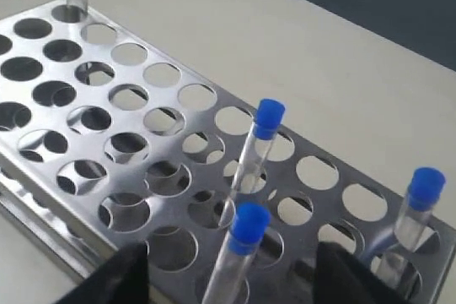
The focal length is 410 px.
How far ahead of the fingertips is the blue cap at pixel <269, 115>, measured along the gripper's pointing direction? Use cm. Format: JSON
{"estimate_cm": 7.4}

How far is the fingertip position from the blue-capped tube at pixel <252, 218>? Use cm. Format: JSON
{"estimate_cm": 2.5}

Find the left/right offset of the blue cap at pixel <269, 115> relative to the tips of the gripper. Use cm. Format: JSON Use signs: + is right.
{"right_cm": 1.6}

